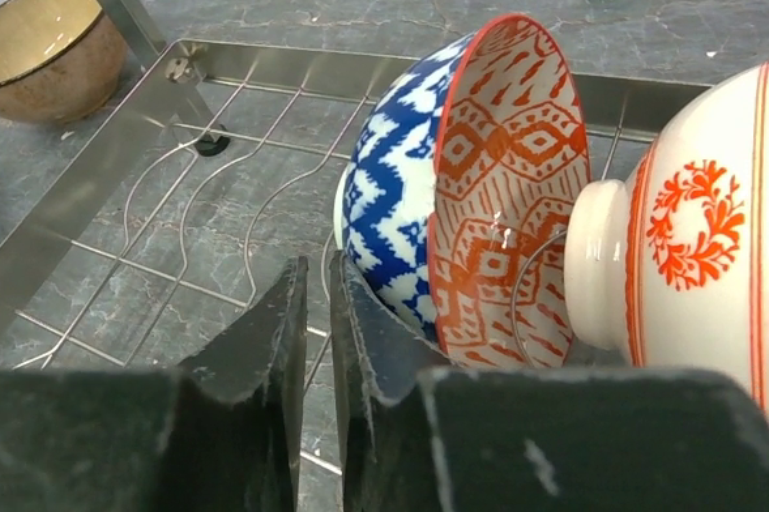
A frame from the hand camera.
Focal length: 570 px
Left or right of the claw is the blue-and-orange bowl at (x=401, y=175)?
Right, judging by the image.

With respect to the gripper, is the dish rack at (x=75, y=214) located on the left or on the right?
The dish rack at (x=75, y=214)? left.

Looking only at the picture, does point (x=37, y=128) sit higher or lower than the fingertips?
Point (x=37, y=128) is higher in the picture.

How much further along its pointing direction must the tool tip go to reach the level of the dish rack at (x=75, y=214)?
Still 0.086 m.

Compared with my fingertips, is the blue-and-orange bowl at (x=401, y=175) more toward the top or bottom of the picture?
The blue-and-orange bowl at (x=401, y=175) is nearer the top of the picture than the fingertips.

